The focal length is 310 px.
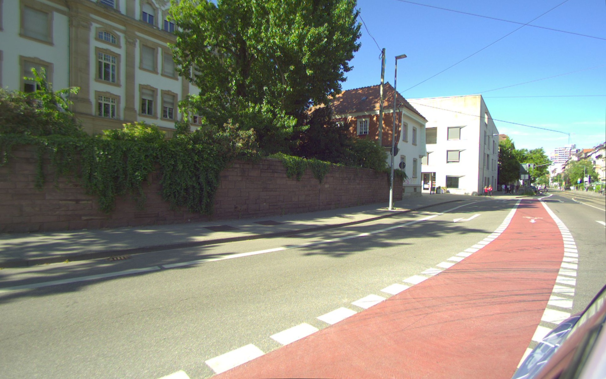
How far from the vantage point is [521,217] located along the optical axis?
47.8 feet

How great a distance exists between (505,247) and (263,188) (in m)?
8.49

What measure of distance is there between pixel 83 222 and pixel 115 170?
1651mm

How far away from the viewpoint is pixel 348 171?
60.7ft

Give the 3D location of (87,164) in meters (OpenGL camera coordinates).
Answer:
(-5.93, 0.58, -8.81)

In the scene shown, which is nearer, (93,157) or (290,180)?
(93,157)

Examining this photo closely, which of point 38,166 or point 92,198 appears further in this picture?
point 92,198

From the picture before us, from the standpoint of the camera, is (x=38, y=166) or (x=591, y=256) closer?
(x=591, y=256)

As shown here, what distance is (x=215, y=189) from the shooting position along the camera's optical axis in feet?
36.1

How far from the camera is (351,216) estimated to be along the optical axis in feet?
45.7

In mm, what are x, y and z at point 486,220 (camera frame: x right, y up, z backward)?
(8165, -1449, -13629)

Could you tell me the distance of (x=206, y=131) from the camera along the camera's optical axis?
456 inches

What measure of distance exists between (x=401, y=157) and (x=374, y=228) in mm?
19087

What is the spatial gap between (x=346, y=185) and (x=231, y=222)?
908 cm

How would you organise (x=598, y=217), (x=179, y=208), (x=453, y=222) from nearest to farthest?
(x=179, y=208), (x=453, y=222), (x=598, y=217)

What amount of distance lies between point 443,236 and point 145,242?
8.46m

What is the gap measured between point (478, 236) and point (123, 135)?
11.4 m

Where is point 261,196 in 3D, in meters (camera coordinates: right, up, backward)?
(-1.55, -0.44, -12.93)

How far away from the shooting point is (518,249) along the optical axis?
762cm

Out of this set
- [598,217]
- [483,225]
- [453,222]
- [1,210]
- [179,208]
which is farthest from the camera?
[598,217]

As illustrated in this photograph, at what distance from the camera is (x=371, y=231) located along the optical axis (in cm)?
1057

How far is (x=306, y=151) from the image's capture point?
66.0ft

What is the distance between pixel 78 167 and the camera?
8.79 metres
